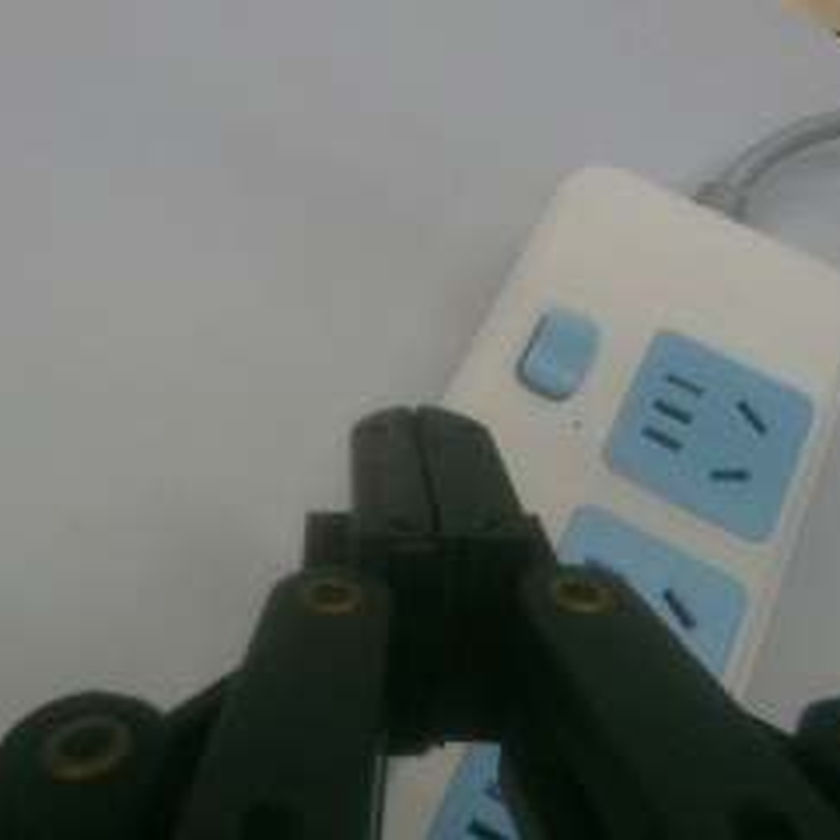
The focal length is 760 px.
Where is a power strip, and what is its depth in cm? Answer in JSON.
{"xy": [652, 376], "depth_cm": 15.3}
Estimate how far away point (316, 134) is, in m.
0.207
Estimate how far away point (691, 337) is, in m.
0.157
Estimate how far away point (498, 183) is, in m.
0.204
